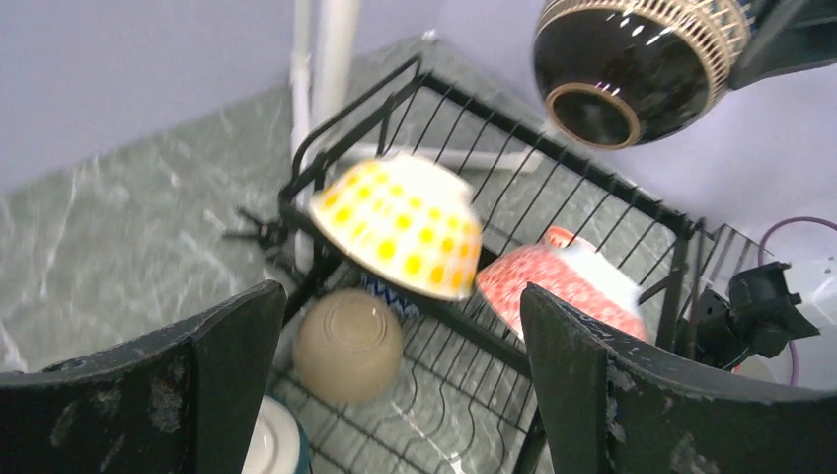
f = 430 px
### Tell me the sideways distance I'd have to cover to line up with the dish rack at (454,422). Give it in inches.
1.8 inches right or so.

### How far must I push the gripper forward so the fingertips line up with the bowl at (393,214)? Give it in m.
Looks like 0.074 metres.

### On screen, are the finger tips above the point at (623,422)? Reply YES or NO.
YES.

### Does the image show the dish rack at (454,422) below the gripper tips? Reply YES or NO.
YES.

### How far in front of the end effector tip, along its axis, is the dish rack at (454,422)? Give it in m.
The dish rack at (454,422) is 0.056 metres ahead.

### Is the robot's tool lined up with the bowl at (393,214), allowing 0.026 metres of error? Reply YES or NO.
NO

